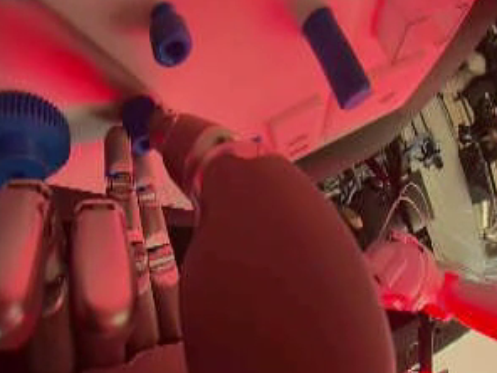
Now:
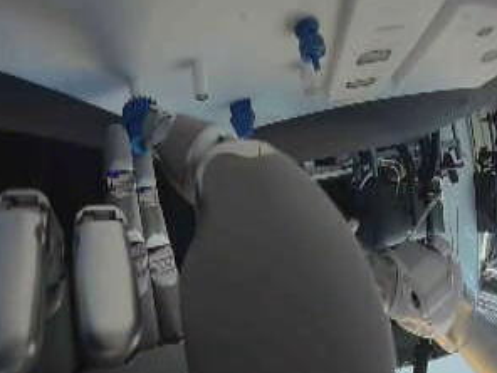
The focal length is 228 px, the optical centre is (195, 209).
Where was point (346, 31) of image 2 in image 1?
[275, 137]
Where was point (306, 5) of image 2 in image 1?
[250, 134]
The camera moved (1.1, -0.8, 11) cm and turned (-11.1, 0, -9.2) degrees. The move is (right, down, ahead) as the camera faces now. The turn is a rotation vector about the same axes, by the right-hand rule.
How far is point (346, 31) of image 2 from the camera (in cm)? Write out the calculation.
In image 1: (275, 137)
Lens distortion: too large to triangulate
Depth by eye: about 9.3 cm
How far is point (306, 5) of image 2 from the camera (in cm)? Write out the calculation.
In image 1: (250, 134)
Lens distortion: too large to triangulate
Depth by eye: about 8.8 cm
